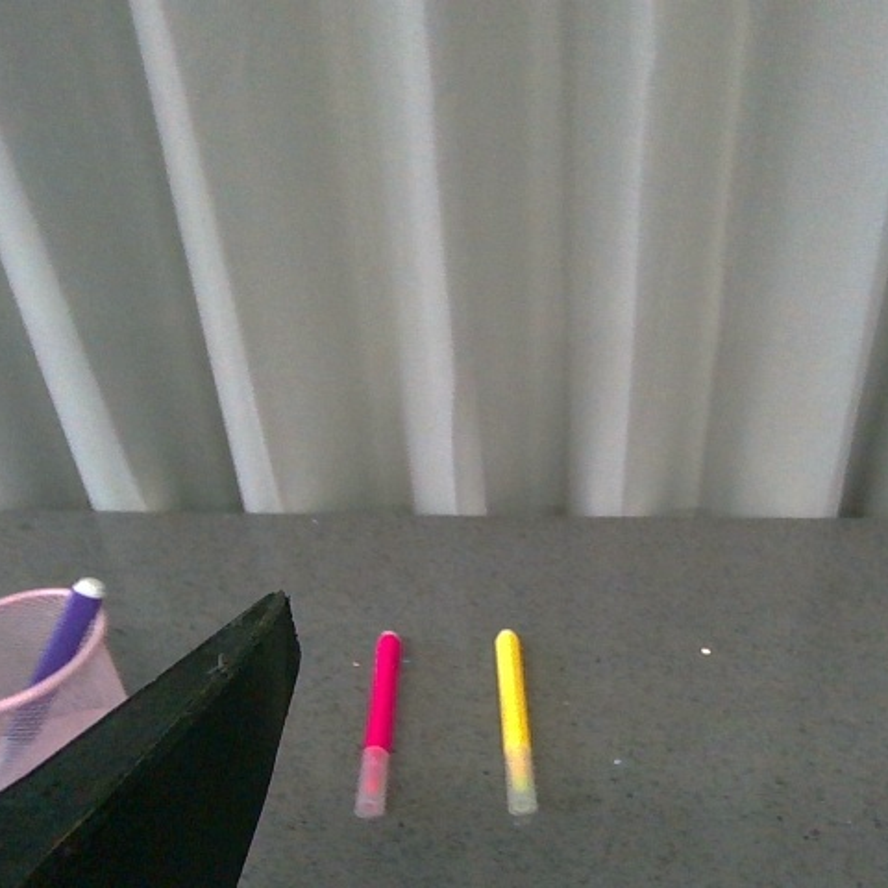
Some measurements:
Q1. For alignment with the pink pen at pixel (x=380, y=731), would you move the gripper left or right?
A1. From what I can see, left.

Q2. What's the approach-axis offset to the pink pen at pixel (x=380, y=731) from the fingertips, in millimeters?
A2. 230 mm.

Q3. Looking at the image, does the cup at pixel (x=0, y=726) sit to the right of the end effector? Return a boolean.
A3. False

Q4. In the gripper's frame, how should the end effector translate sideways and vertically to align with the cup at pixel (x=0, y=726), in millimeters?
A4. Move the gripper 265 mm left and 224 mm down.

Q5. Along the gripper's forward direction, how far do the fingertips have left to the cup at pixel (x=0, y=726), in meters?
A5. Close to 0.165 m.

